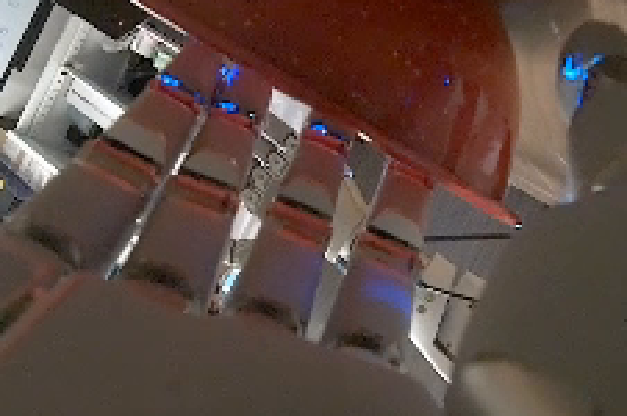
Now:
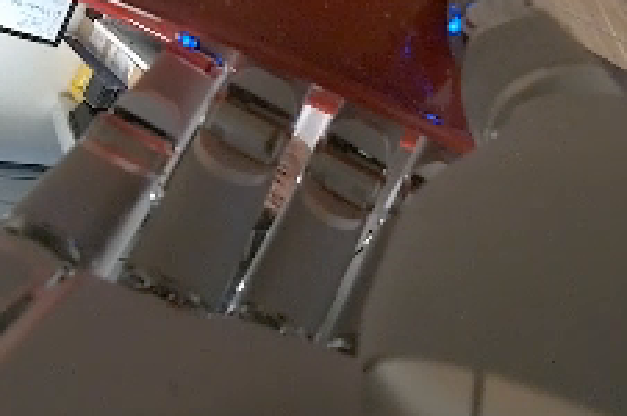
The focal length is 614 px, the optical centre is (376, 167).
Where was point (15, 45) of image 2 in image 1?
out of view
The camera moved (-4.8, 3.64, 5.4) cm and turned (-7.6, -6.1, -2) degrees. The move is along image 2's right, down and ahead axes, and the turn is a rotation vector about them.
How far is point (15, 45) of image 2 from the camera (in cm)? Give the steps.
In image 1: out of view, so can't triangulate
Estimated depth ≈ 249.9 cm
